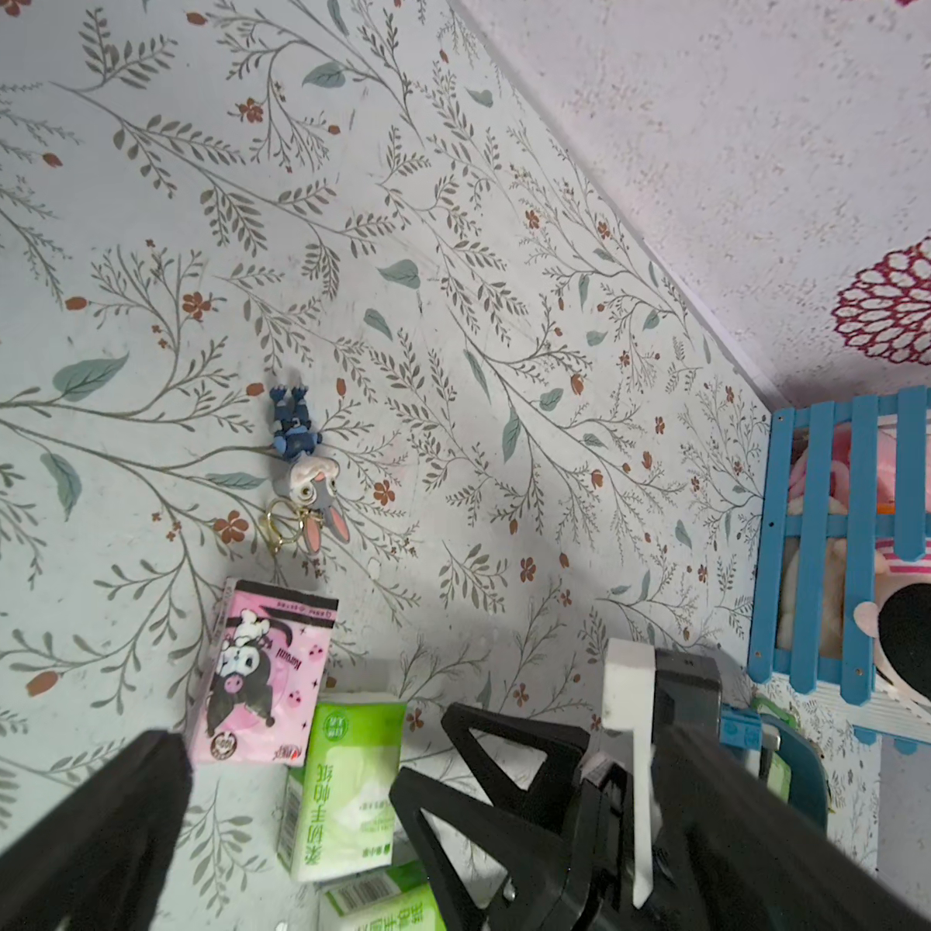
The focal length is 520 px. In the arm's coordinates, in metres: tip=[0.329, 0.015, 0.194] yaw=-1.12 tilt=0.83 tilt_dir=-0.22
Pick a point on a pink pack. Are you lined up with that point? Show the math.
Pink pack: at (266, 669)
Going straight down, the gripper lands at: (223, 630)
Error right in the picture ≈ 0.019 m
Error up in the picture ≈ -0.017 m
Picture right, in the arm's axes = (cos(yaw), sin(yaw)) = (cos(-1.12), sin(-1.12)) = (0.436, -0.900)
Picture up, in the arm's axes = (-sin(yaw), cos(yaw)) = (0.900, 0.436)
Move = error right * picture right + error up * picture up = 0.019 * (0.436, -0.900) + (-0.017) * (0.900, 0.436) = (-0.007, -0.025) m
New position = tip + move = (0.329, 0.015) + (-0.007, -0.025) = (0.322, -0.010) m
Distance to move = sqrt((-0.007)^2 + (-0.025)^2) = 0.026 m
Lined up (within 0.02 m)? 0.026 >= 0.02, so no
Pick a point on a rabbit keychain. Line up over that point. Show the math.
Rabbit keychain: at (303, 468)
Going straight down, the gripper lands at: (223, 630)
Error right in the picture ≈ 0.034 m
Error up in the picture ≈ 0.072 m
Picture right, in the arm's axes = (cos(yaw), sin(yaw)) = (cos(-1.12), sin(-1.12)) = (0.436, -0.900)
Picture up, in the arm's axes = (-sin(yaw), cos(yaw)) = (0.900, 0.436)
Move = error right * picture right + error up * picture up = 0.034 * (0.436, -0.900) + 0.072 * (0.900, 0.436) = (0.080, 0.001) m
New position = tip + move = (0.329, 0.015) + (0.080, 0.001) = (0.409, 0.016) m
Distance to move = sqrt(0.080^2 + 0.001^2) = 0.080 m
Lined up already (within 0.02 m)? 0.080 >= 0.02, so no
